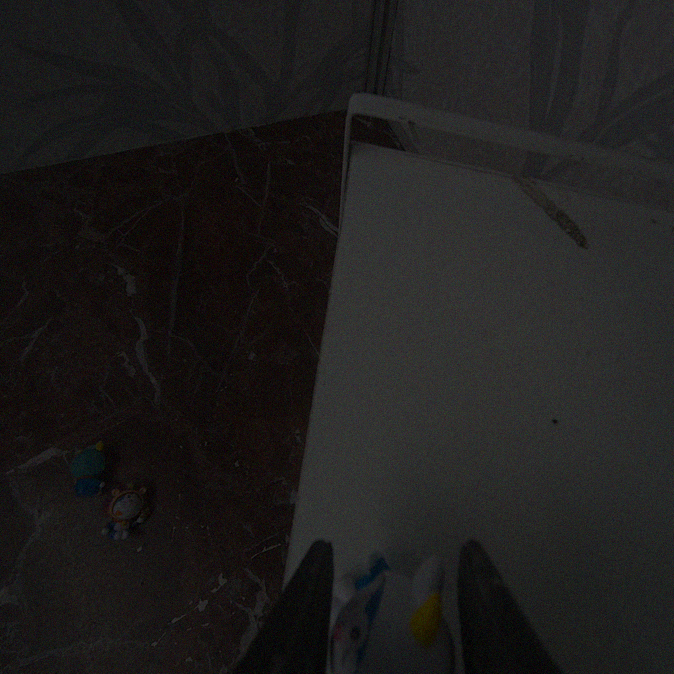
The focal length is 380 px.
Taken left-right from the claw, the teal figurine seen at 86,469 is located 30.6 cm to the left.
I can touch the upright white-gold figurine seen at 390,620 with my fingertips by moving 0.1 cm to the right, 0.2 cm down and 1.3 cm back.
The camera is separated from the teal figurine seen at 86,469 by 38.6 cm.
